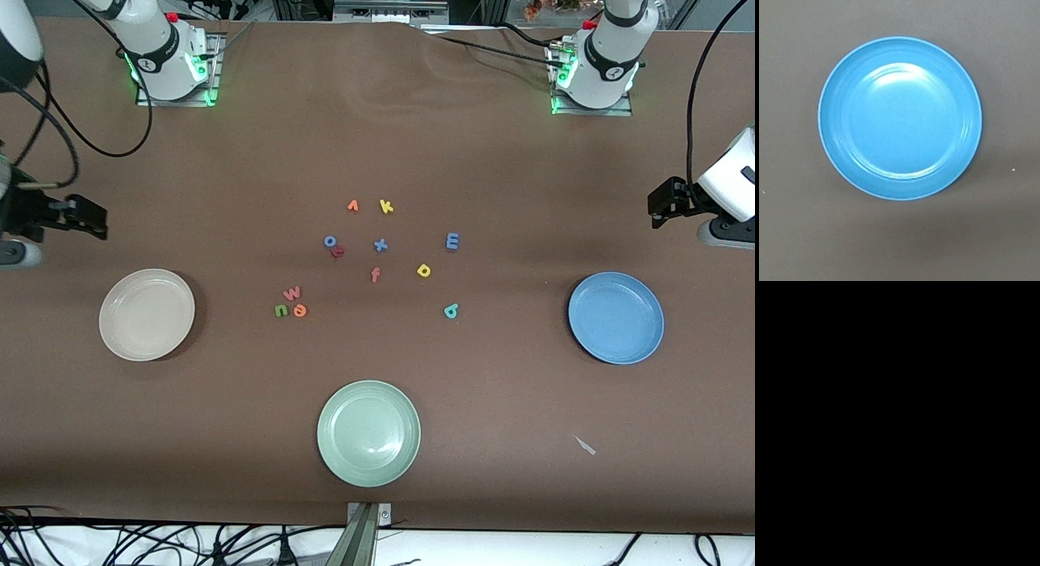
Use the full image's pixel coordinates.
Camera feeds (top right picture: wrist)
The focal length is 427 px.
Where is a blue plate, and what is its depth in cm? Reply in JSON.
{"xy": [900, 118], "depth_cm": 52.8}
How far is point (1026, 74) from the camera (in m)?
0.518
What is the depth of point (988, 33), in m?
0.514
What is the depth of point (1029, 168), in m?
0.533
